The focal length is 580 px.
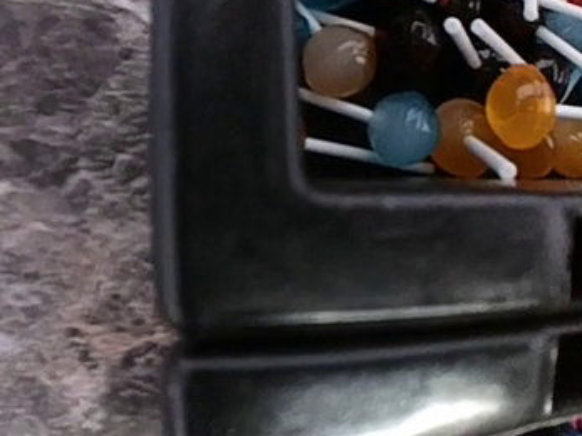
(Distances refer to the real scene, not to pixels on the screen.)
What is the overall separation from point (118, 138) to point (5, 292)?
0.149 feet

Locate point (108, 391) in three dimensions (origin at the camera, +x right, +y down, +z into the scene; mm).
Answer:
(-43, 41, 127)

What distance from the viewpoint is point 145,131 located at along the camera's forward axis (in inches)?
4.87

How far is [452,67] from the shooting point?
0.372 ft

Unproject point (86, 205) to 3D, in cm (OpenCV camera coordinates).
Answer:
(-4.6, -0.3, 12.3)

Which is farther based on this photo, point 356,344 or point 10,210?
point 10,210

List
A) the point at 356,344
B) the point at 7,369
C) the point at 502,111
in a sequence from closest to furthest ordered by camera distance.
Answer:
the point at 356,344 < the point at 502,111 < the point at 7,369

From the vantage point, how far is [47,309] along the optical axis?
124 millimetres

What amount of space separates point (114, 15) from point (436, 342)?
0.347 feet

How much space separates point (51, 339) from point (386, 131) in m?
0.09

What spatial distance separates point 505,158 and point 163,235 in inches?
3.24

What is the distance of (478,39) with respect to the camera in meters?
0.11

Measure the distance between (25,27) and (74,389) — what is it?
8.7 centimetres

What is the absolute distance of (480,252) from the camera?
48 millimetres

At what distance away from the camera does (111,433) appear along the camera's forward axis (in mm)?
128

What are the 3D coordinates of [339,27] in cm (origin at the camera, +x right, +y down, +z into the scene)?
(1.0, -3.7, 10.8)

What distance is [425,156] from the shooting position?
108 mm

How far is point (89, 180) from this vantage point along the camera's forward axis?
123 millimetres

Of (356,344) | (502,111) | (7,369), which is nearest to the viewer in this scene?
(356,344)

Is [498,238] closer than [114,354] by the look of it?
Yes

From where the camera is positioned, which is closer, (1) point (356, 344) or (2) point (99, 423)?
(1) point (356, 344)

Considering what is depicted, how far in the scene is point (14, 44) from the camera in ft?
0.39

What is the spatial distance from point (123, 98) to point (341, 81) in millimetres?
49
